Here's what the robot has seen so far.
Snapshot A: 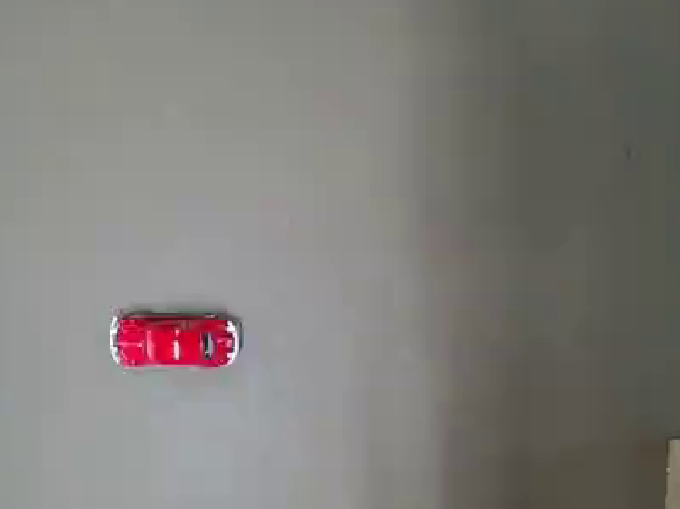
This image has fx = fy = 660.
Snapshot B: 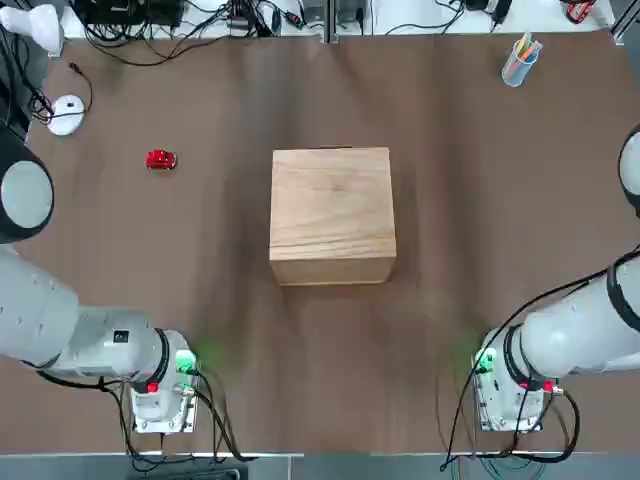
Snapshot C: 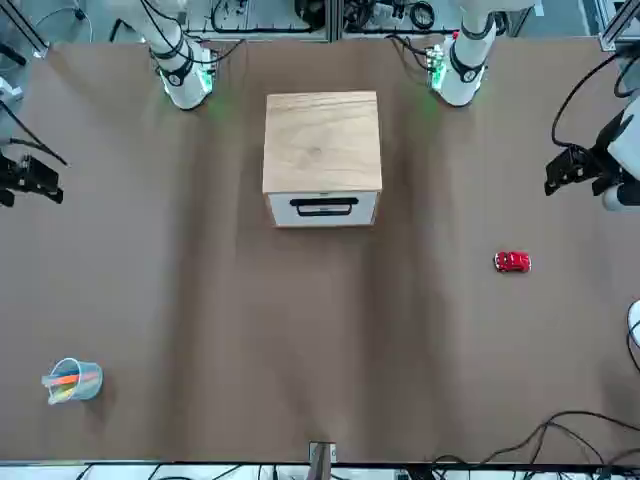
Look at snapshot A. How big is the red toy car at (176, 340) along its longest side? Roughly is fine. 120 millimeters.
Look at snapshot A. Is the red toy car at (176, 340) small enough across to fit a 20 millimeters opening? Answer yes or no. No.
